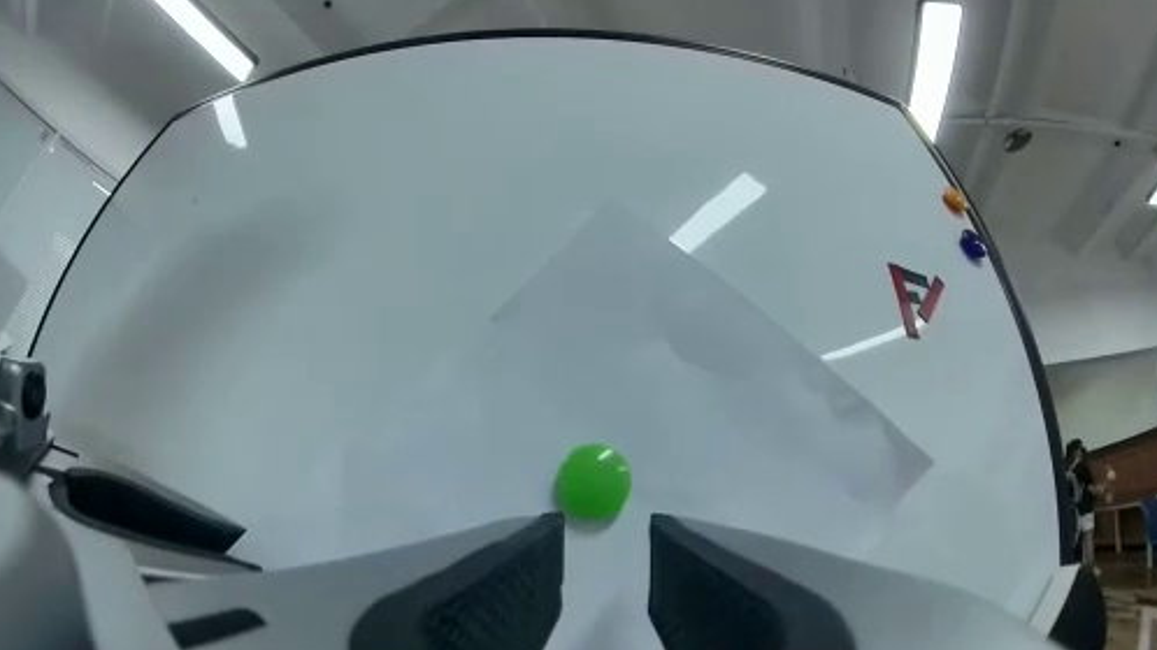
how wide would u say the green magnet at (595, 484) is
[centimetres] No need to be exact.
~3 cm
Depth estimate for the green magnet at (595, 484), please. [centimetres] No need to be exact.
~14 cm
